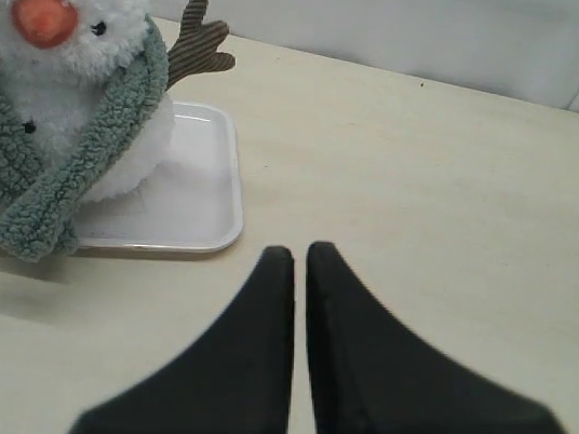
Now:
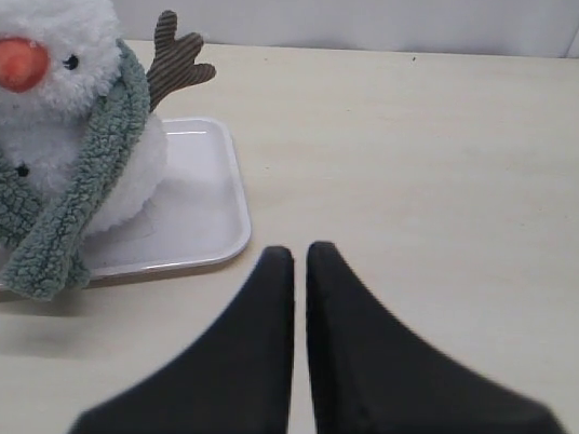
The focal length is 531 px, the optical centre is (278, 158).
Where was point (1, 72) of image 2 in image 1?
[29, 26]
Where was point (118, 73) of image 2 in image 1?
[141, 48]
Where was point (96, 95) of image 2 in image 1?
[117, 65]
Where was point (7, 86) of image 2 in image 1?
[30, 40]
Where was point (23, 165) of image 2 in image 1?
[31, 122]
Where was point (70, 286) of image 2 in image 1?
[57, 251]
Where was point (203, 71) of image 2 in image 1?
[223, 60]
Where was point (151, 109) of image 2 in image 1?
[166, 89]
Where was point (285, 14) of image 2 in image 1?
[304, 18]
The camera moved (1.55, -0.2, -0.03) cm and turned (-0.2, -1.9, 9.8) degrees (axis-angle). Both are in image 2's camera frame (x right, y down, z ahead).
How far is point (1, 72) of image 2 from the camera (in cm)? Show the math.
Match in image 1: (29, 26)
Lens distortion: small
With the camera's turn undone = (29, 26) rotated by (0.2, 1.9, -9.8) degrees = (31, 68)
Parallax in x = 31 - 1 = 30 px
Pixels from centre = 31 - 278 = -247 px
Depth = (focal length * move right - pixels from centre * move ahead) / parallax = (531 * 1.55 - (-247) * (-0.03)) / 30 = (823.05 - 7.41) / 30 = 815.64 / 30 = 27.2 cm
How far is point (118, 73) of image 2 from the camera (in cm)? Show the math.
Match in image 1: (141, 48)
Lens distortion: small
With the camera's turn undone = (141, 48) rotated by (0.2, 1.9, -9.8) degrees = (143, 70)
Parallax in x = 143 - 118 = 25 px
Pixels from centre = 143 - 278 = -135 px
Depth = (focal length * move right - pixels from centre * move ahead) / parallax = (531 * 1.55 - (-135) * (-0.03)) / 25 = (823.05 - 4.05) / 25 = 819 / 25 = 32.8 cm
